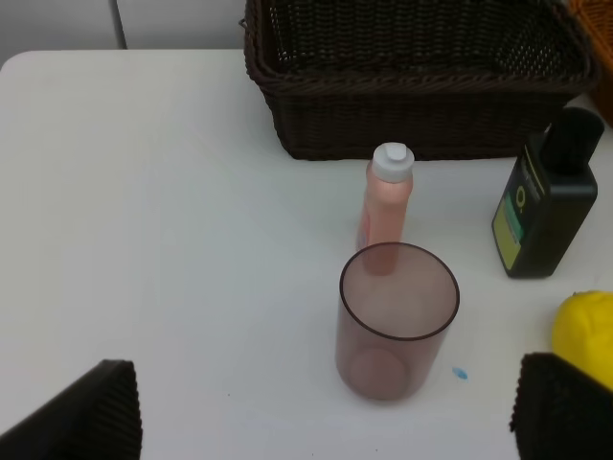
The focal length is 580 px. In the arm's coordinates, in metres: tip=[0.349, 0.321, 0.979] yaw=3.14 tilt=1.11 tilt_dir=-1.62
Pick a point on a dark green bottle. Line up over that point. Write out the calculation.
Dark green bottle: pixel (545, 206)
Spot straight below the gripper: below the image
Offset right in the image: about 0.174 m
Offset up in the image: about 0.214 m
Image right, in the arm's axes = (cos(yaw), sin(yaw)) = (cos(3.14), sin(3.14)) = (-1.000, 0.002)
Image up, in the arm's axes = (-sin(yaw), cos(yaw)) = (-0.002, -1.000)
Move = offset right * image right + offset up * image up = 0.174 * (-1.000, 0.002) + 0.214 * (-0.002, -1.000) = (-0.174, -0.214) m
Goal = tip + move = (0.349, 0.321) + (-0.174, -0.214) = (0.175, 0.107) m
Distance to move = sqrt((-0.174)^2 + (-0.214)^2) = 0.276 m
Lined up before the move (within 0.02 m)? 0.276 >= 0.02, so no
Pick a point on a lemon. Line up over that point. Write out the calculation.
Lemon: pixel (585, 326)
Spot straight below the gripper: below the image
Offset right in the image: about 0.194 m
Offset up in the image: about 0.140 m
Image right, in the arm's axes = (cos(yaw), sin(yaw)) = (cos(3.14), sin(3.14)) = (-1.000, 0.002)
Image up, in the arm's axes = (-sin(yaw), cos(yaw)) = (-0.002, -1.000)
Move = offset right * image right + offset up * image up = 0.194 * (-1.000, 0.002) + 0.140 * (-0.002, -1.000) = (-0.194, -0.140) m
Goal = tip + move = (0.349, 0.321) + (-0.194, -0.140) = (0.155, 0.181) m
Distance to move = sqrt((-0.194)^2 + (-0.140)^2) = 0.239 m
Lined up before the move (within 0.02 m)? 0.239 >= 0.02, so no
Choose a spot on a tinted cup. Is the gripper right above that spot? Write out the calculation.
Tinted cup: pixel (397, 322)
Spot straight below the gripper: below the image
Offset right in the image: about 0.072 m
Offset up in the image: about 0.141 m
Image right, in the arm's axes = (cos(yaw), sin(yaw)) = (cos(3.14), sin(3.14)) = (-1.000, 0.002)
Image up, in the arm's axes = (-sin(yaw), cos(yaw)) = (-0.002, -1.000)
Move = offset right * image right + offset up * image up = 0.072 * (-1.000, 0.002) + 0.141 * (-0.002, -1.000) = (-0.072, -0.141) m
Goal = tip + move = (0.349, 0.321) + (-0.072, -0.141) = (0.277, 0.180) m
Distance to move = sqrt((-0.072)^2 + (-0.141)^2) = 0.158 m
Lined up (within 0.02 m)? 0.158 >= 0.02, so no
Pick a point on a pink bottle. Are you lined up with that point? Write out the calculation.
Pink bottle: pixel (387, 206)
Spot straight below the gripper: below the image
Offset right in the image: about 0.067 m
Offset up in the image: about 0.217 m
Image right, in the arm's axes = (cos(yaw), sin(yaw)) = (cos(3.14), sin(3.14)) = (-1.000, 0.002)
Image up, in the arm's axes = (-sin(yaw), cos(yaw)) = (-0.002, -1.000)
Move = offset right * image right + offset up * image up = 0.067 * (-1.000, 0.002) + 0.217 * (-0.002, -1.000) = (-0.067, -0.217) m
Goal = tip + move = (0.349, 0.321) + (-0.067, -0.217) = (0.282, 0.104) m
Distance to move = sqrt((-0.067)^2 + (-0.217)^2) = 0.227 m
Lined up (within 0.02 m)? 0.227 >= 0.02, so no
